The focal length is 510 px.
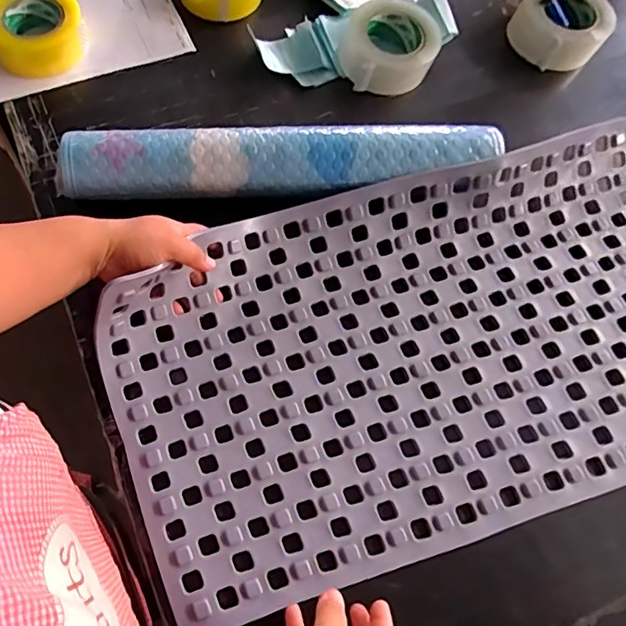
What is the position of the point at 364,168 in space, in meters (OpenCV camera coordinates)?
(0.050, -0.162, 0.612)

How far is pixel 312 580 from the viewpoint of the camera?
0.482 meters

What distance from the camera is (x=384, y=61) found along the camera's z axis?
71.8 cm

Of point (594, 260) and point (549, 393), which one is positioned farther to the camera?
point (594, 260)

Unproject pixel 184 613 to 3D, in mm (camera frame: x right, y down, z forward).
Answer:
(-118, 272, 444)

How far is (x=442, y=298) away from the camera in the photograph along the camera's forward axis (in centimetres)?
63.2

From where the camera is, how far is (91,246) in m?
0.440

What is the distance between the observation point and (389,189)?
2.042 feet

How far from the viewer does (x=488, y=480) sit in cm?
56.0

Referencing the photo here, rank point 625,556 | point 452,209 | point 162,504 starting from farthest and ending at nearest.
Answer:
point 452,209, point 625,556, point 162,504

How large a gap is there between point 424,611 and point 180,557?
229 mm

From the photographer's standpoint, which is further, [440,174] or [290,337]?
[440,174]

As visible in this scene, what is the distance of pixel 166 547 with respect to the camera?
1.509ft

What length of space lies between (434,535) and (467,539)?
30mm

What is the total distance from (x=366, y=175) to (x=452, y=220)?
120mm

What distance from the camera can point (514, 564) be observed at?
0.525m

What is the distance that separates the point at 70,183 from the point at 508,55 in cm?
65.1

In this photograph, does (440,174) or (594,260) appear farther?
(594,260)

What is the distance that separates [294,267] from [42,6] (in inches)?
19.99

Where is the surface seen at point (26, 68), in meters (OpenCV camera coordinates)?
(-0.380, -0.324, 0.621)

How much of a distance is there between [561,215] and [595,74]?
0.947 feet

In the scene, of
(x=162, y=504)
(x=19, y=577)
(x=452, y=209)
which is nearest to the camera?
(x=19, y=577)

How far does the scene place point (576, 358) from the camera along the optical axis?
63.6cm
